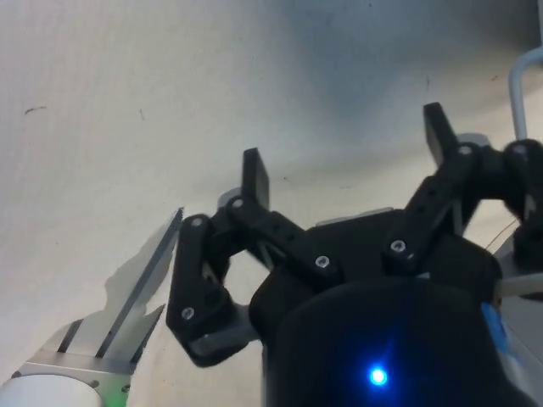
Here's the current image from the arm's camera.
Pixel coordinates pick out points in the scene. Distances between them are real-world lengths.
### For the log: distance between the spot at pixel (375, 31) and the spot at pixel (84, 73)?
around 250 millimetres

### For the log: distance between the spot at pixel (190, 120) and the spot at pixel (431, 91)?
around 243 millimetres

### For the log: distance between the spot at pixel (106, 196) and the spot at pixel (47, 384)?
around 209 millimetres

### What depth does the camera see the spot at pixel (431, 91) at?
around 517 millimetres

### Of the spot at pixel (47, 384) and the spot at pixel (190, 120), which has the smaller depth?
the spot at pixel (190, 120)

